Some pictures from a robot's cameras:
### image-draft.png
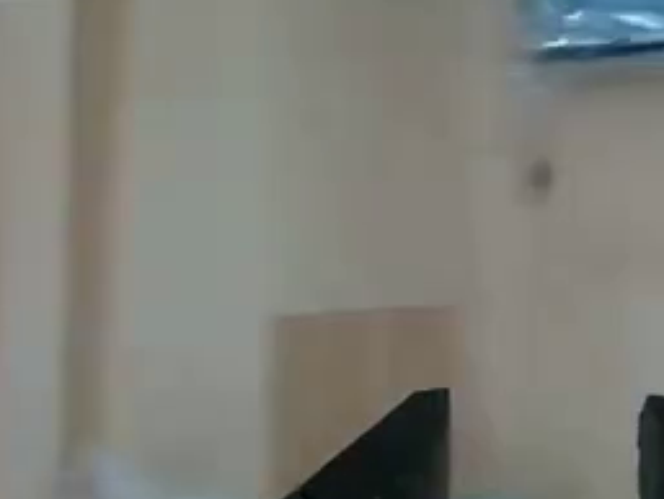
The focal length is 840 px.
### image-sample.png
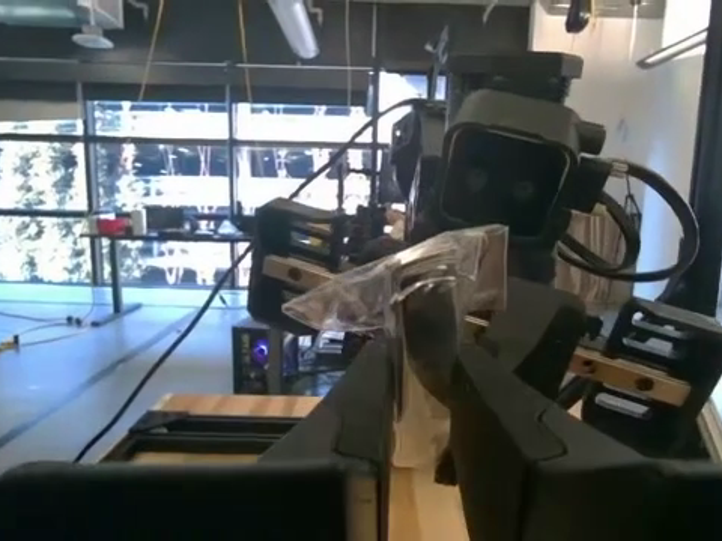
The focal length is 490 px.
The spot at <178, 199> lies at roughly 441.5 cm from the camera.
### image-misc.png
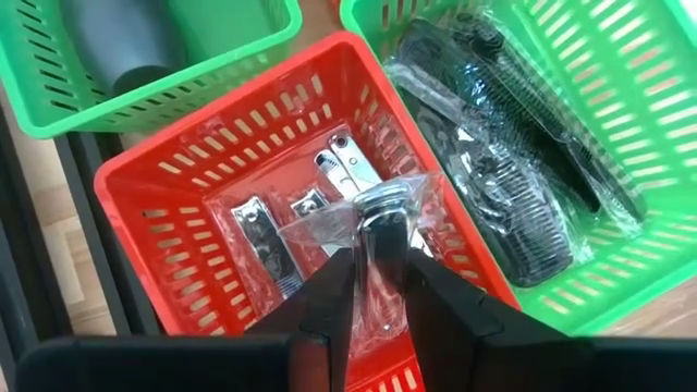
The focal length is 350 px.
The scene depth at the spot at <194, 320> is 13.6 cm.
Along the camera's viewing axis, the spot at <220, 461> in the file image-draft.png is 16.6 cm out.
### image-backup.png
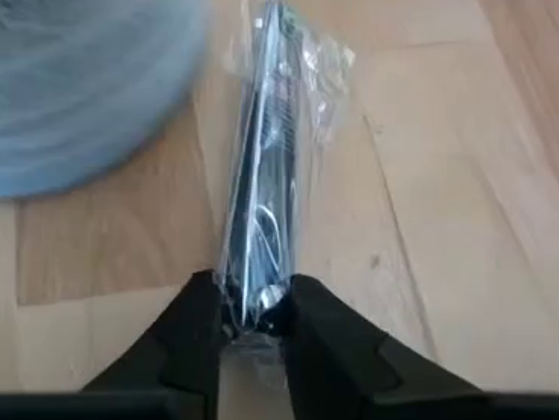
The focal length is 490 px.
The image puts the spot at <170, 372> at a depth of 6.1 cm.
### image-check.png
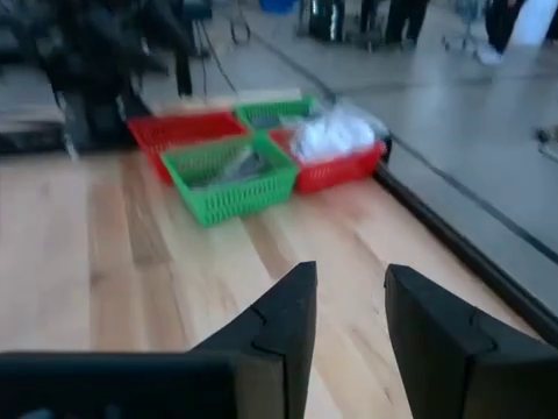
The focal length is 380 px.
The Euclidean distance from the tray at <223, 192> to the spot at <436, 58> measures 527.3 cm.
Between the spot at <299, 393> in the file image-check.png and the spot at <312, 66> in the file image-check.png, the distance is 448.4 cm.
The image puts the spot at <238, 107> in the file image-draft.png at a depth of 18.0 cm.
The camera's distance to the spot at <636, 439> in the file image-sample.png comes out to 18.6 cm.
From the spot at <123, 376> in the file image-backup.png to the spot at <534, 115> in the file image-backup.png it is 10.2 cm.
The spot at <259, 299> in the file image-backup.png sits 8.4 cm from the camera.
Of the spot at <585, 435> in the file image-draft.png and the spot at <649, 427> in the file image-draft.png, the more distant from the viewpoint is the spot at <585, 435> in the file image-draft.png.
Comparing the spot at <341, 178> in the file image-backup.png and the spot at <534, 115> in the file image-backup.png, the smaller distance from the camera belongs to the spot at <341, 178> in the file image-backup.png.
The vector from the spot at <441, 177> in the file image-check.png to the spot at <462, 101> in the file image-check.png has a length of 167.0 cm.
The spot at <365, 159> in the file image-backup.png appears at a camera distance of 9.8 cm.
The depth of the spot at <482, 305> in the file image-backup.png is 10.1 cm.
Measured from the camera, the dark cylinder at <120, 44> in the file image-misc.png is 14.7 cm away.
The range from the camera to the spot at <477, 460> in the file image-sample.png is 7.9 cm.
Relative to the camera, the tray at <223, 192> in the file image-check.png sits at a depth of 45.9 cm.
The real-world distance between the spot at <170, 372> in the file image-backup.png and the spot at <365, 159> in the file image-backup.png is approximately 5.6 cm.
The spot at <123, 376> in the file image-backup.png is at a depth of 6.0 cm.
